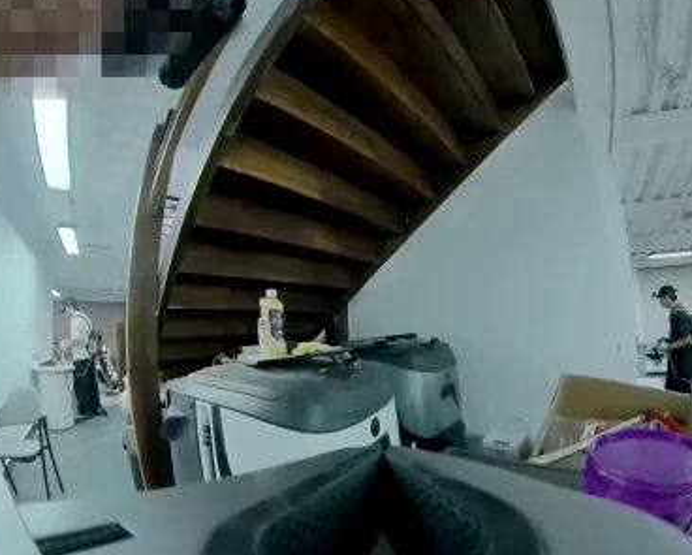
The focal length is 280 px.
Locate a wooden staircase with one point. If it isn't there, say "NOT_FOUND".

x=339, y=119

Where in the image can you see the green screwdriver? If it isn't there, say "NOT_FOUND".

NOT_FOUND

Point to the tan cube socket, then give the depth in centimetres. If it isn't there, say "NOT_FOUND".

NOT_FOUND

